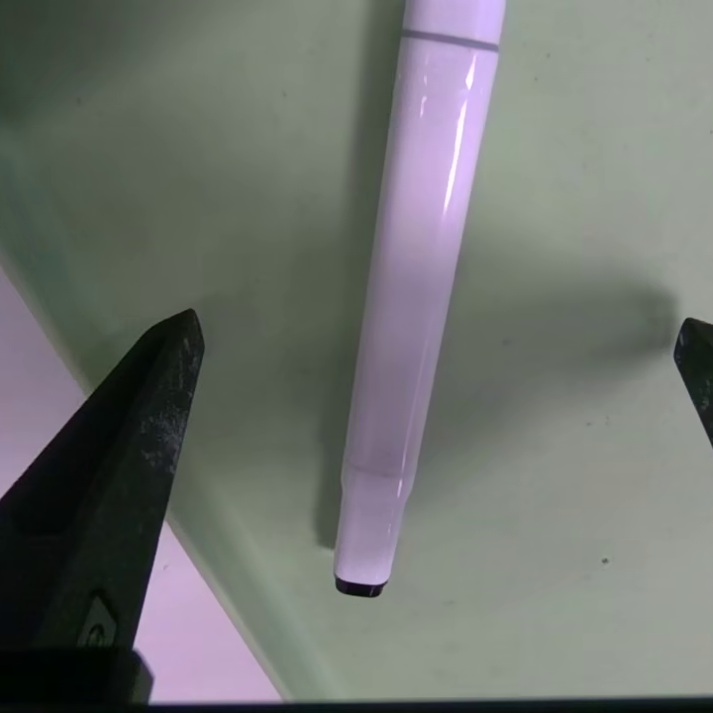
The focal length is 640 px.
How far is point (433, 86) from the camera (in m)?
0.10
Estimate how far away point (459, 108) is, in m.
0.10
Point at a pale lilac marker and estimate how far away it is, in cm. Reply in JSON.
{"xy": [448, 60], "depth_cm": 10.1}
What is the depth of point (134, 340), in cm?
13.9
